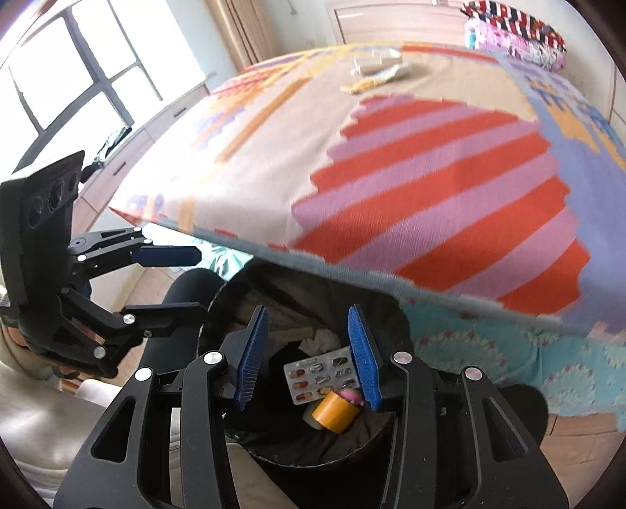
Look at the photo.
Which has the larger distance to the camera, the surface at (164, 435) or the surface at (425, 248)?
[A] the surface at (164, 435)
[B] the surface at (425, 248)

[B]

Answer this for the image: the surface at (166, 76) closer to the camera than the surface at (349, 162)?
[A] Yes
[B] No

[B]

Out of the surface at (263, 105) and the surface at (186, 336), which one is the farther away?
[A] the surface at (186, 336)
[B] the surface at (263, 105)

[A]

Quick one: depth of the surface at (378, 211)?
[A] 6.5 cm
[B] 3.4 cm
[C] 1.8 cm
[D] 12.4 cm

[D]

